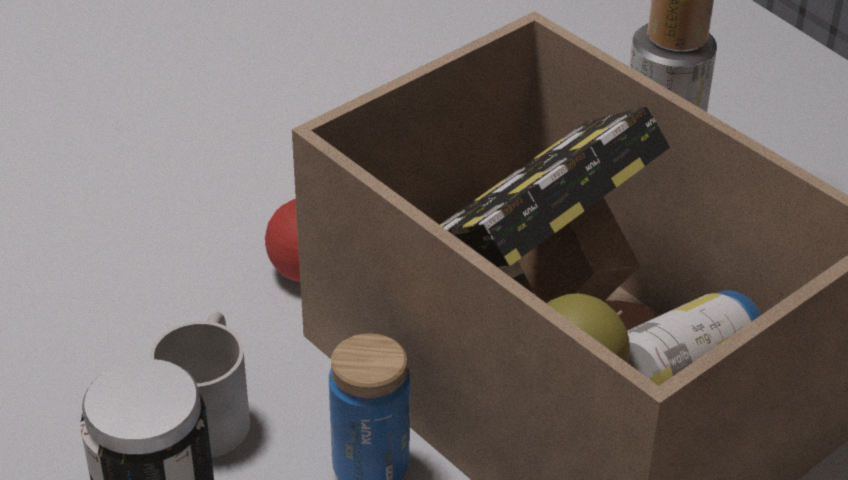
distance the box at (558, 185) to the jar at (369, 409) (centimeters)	22
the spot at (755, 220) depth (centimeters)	122
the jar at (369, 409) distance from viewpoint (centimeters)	115
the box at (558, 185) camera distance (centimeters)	117
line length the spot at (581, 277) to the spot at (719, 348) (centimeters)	24
